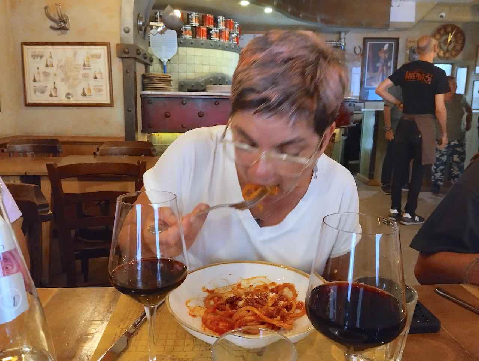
Question: Can you tell if the white pasta bowl at (232, 278) is closer to the camera than the wine glass with red wine at (147, 252)? (Y/N)
Answer: N

Question: How far does the camera sit from the fork at (232, 205)?
Answer: 35.5 inches

Question: Judge whether the spaghetti with tomato sauce at (249, 306) lies more than 20 inches away from the camera. (Y/N)
Answer: Y

Question: Tell me how far into the scene the eyeglasses at (272, 157) sits, measured from the camera.
Answer: 30.4 inches

